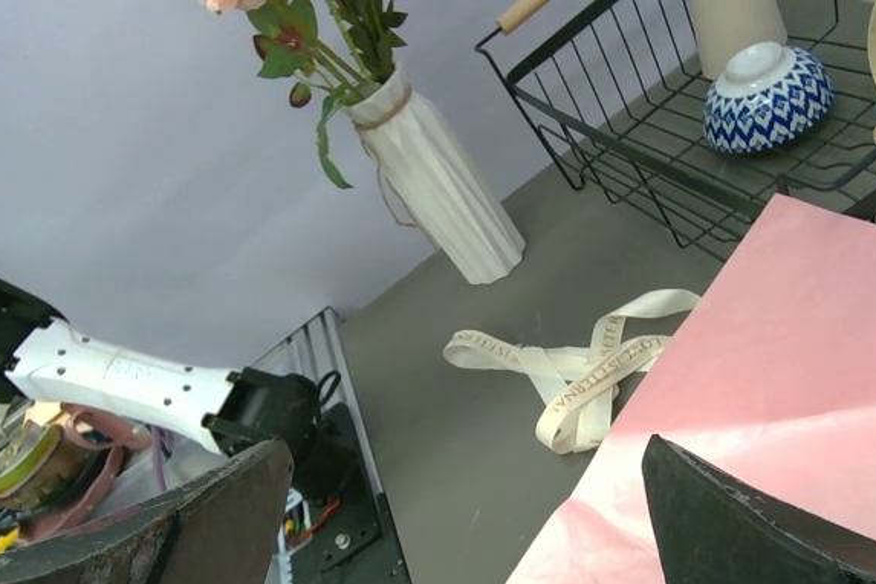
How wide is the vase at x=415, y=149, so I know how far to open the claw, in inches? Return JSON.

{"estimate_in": 3.1}

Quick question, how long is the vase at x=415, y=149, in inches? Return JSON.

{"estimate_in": 9.1}

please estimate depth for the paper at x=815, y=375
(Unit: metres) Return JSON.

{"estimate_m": 0.372}

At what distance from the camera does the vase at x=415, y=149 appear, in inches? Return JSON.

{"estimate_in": 21.9}

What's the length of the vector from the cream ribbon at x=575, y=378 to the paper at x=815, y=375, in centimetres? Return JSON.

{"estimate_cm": 20.2}

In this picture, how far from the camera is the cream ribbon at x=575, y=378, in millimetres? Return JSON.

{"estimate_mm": 530}

